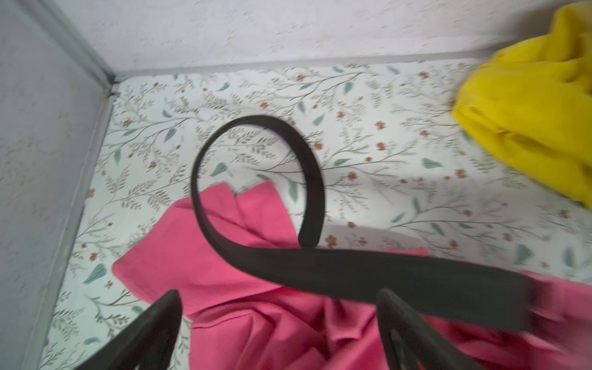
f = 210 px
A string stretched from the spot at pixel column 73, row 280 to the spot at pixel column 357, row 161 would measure 45.7 centimetres.
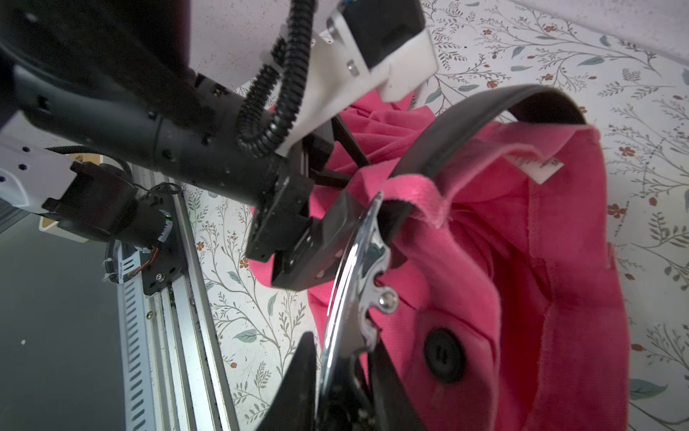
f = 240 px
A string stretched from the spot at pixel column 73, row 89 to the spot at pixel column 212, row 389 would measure 31.9 centimetres.
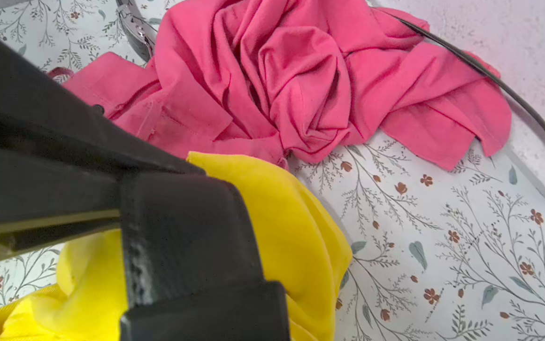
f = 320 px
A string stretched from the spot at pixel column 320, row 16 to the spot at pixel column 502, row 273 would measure 37.9 centimetres.
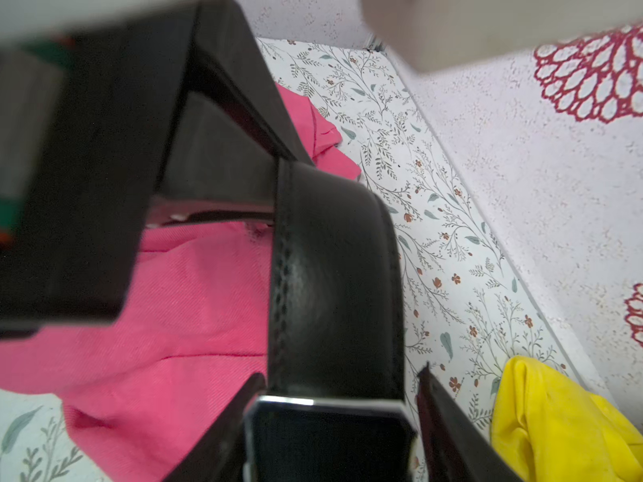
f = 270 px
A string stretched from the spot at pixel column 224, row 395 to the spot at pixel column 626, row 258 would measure 54.8 centimetres.
